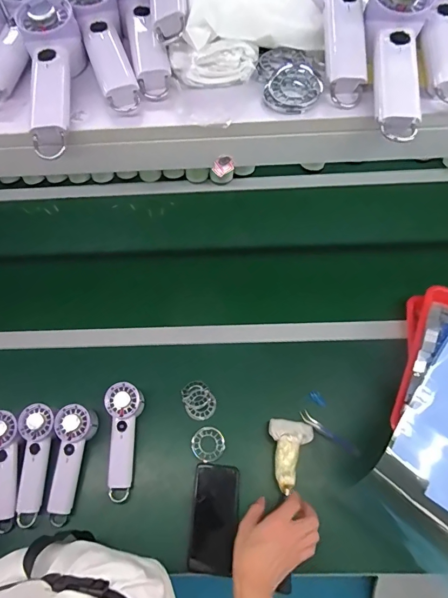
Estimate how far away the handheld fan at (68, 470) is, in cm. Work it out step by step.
Edges: (84, 407), (50, 522)
True span ≈ 21.5 cm
Apparent span = √((84 − 50)² + (522 − 407)²) = 120 px
Focal length ≈ 380 px
Depth = focal length × true span ÷ apparent span = 380 × 21.5 ÷ 120 = 68.1 cm
